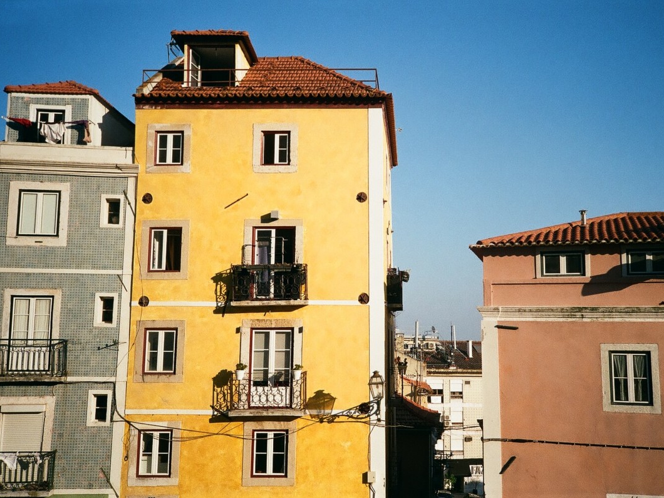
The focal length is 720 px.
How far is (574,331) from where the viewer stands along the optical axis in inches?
818

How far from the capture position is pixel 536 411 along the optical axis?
812 inches

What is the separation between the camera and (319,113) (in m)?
22.1

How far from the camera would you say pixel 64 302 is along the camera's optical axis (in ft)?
69.9

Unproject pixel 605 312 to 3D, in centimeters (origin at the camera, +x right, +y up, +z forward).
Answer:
(781, -182, 2052)

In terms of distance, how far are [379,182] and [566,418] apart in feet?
28.5

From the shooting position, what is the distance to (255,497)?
2016 cm

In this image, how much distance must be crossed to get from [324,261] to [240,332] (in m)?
3.22

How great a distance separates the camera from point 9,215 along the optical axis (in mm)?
21700

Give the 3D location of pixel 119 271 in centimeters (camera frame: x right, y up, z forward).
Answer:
(-628, -67, 2152)

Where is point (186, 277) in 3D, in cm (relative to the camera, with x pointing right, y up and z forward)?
(-428, -85, 2141)

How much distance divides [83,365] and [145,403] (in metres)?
2.12

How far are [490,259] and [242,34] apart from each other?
10894 millimetres

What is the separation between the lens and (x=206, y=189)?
21.9 m

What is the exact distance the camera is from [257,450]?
20.5m

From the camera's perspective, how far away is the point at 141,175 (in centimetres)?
2208

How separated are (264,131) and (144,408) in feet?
29.2

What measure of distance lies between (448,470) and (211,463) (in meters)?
52.3
